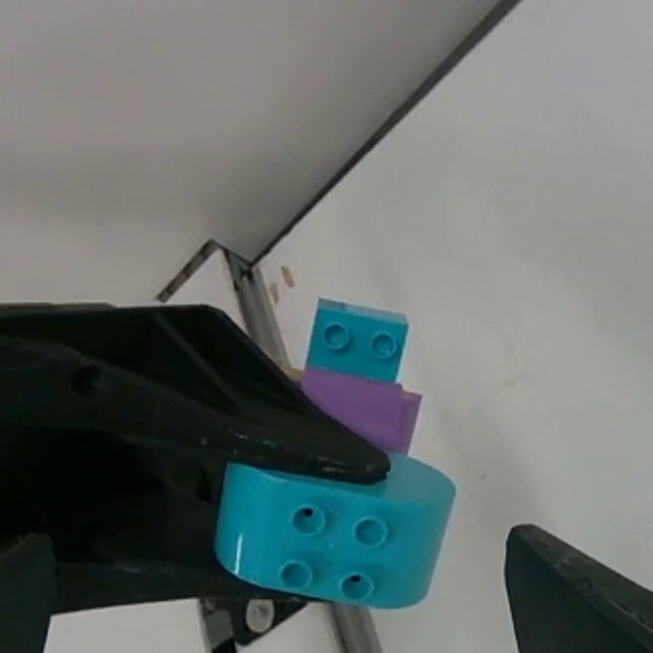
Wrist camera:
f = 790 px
1. Relative to my gripper, is the purple lego at (375, 409) on the left or the right?
Right, judging by the image.
2. Sideways adjustment for the small teal lego at (317, 538) in millimetres? Roughly is fine.
Around 8 mm to the right.
3. Along the approach axis only, how far from the fingertips to the purple lego at (375, 409) in millimetres? Roughly is fine.
83 mm or so.
